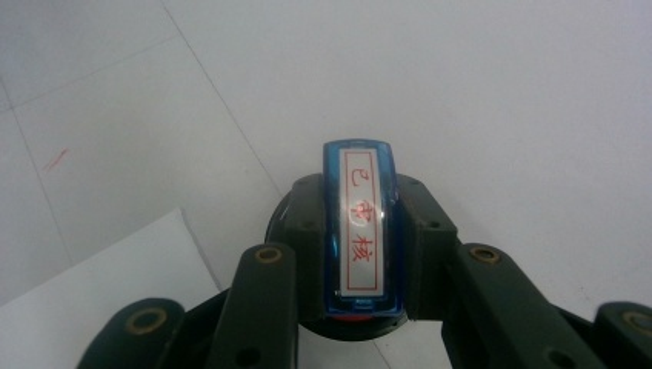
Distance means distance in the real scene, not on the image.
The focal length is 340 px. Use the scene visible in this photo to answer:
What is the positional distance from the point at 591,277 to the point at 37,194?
25.3 cm

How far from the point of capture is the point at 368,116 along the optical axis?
171 mm

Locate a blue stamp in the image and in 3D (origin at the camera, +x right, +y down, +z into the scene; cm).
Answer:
[359, 226], at (0.8, 1.1, 8.4)

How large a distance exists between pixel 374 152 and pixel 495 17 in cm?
16.4

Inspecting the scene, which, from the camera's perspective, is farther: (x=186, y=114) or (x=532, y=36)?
(x=532, y=36)

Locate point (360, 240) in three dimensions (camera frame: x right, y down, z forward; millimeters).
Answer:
(9, 14, 83)

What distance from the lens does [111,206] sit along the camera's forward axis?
152 millimetres

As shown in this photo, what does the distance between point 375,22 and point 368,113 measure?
0.200 feet

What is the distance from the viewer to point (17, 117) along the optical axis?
0.167 metres

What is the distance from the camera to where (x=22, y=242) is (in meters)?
0.146

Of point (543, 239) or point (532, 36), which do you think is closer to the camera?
point (543, 239)

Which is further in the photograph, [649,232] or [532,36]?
[532,36]

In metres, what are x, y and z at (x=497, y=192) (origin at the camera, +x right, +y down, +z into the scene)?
(0.082, 0.004, 0.159)

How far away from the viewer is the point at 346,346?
0.134 metres

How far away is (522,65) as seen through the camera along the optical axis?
0.185m

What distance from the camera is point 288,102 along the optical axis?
17.3cm

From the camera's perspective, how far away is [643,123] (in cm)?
17.4

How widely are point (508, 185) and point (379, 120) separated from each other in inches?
2.74
